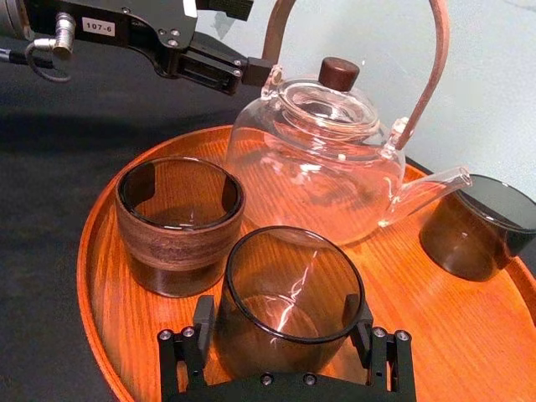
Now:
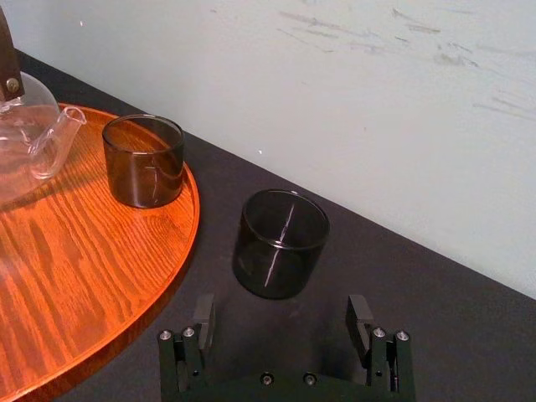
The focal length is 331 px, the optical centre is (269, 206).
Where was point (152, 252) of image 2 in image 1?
[492, 339]
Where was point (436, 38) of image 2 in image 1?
out of view
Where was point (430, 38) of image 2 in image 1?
out of view
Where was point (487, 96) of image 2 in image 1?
out of view
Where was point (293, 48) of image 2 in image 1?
out of view
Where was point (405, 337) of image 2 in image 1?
on the gripper
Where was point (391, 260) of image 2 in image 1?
out of view
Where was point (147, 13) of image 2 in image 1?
[456, 65]
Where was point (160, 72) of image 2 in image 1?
[443, 123]
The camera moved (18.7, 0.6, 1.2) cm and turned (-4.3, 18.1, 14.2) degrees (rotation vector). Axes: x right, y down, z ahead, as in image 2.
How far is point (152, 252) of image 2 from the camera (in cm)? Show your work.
Match in image 1: (492, 339)
Lens distortion: small
Corrected for the turn = (492, 339) rotated by (4.3, -18.1, -14.2) degrees = (379, 257)
Disparity in x = 379 - 152 = 227 px
Pixels from centre = 379 - 269 = 110 px
Depth = (focal length * move right - pixels from centre * move ahead) / disparity = (331 * 18.7 - 110 * 1.2) / 227 = (6189.7 - 132) / 227 = 6057.7 / 227 = 26.7 cm
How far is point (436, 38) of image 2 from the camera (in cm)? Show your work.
Match in image 1: out of view, so can't triangulate
Depth ≈ 26.3 cm
